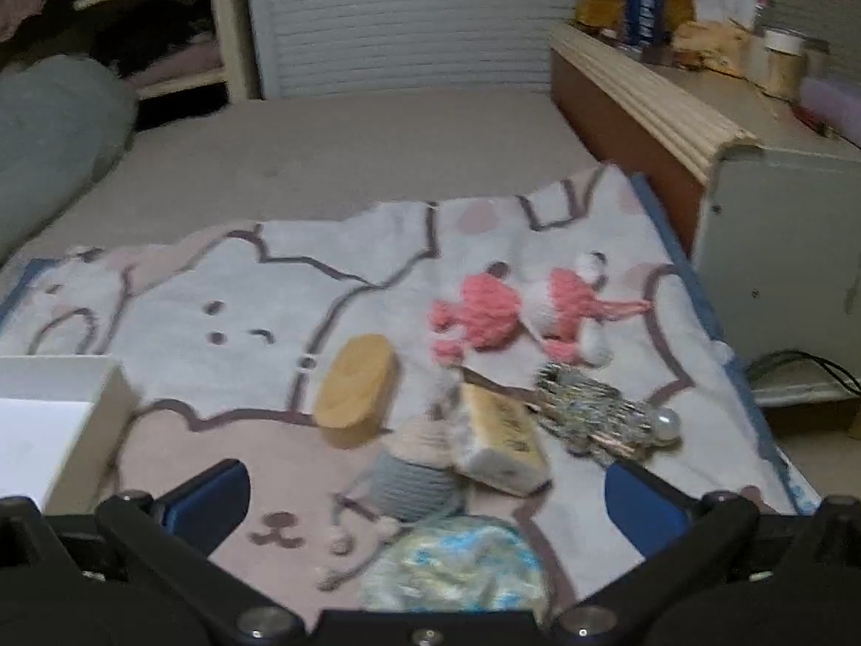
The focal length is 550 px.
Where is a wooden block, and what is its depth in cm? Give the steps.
Position in the image: (352, 402)
Edge pixels: (323, 378), (389, 401)
Apparent size = sqrt((389 - 323)**2 + (401 - 378)**2) = 70 px
Physical size ~ 4.9 cm
Distance from the camera = focal length * physical size / apparent size = 550 * 4.9 / 70 = 38.5 cm
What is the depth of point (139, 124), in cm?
108.3
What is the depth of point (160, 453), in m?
0.358
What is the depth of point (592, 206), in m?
0.501
